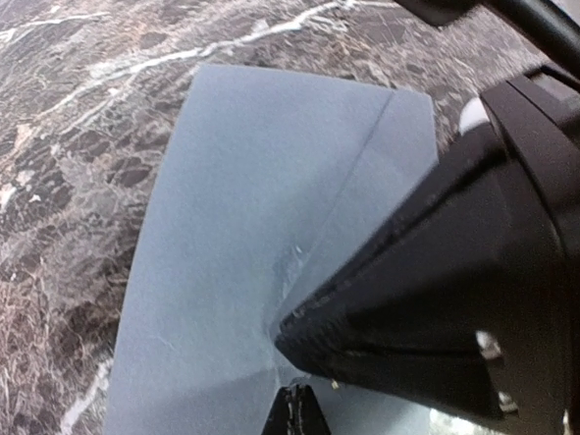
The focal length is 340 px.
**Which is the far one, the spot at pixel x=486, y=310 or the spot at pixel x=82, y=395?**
The spot at pixel x=82, y=395

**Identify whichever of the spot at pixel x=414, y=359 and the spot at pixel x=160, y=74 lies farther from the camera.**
The spot at pixel x=160, y=74

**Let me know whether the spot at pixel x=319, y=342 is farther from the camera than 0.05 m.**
Yes

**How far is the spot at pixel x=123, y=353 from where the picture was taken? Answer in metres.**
0.098 m

